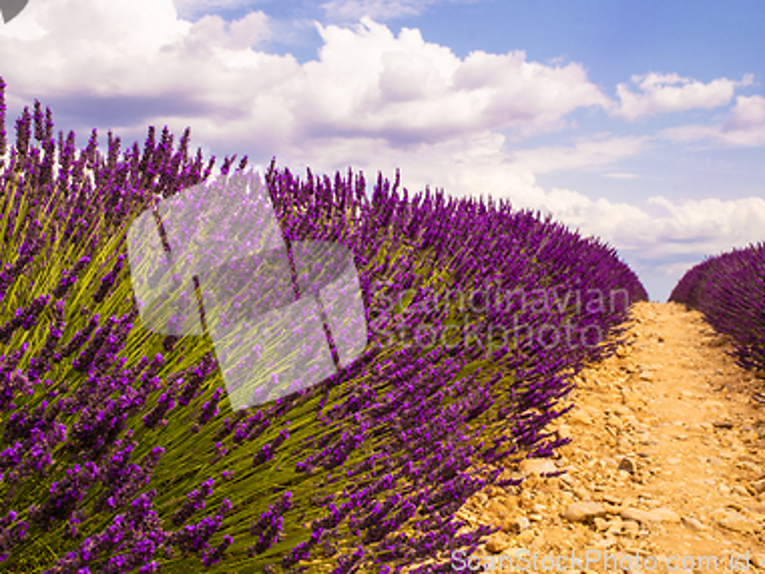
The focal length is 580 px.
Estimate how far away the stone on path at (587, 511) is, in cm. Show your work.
Endpoints: (563, 516), (604, 506)
Physical size ≈ 20.7 cm
Apparent size = √((604 − 563)² + (516 − 506)²) = 42 px
Distance = focal length × physical size / apparent size = 580 × 20.7 / 42 = 285.9 cm
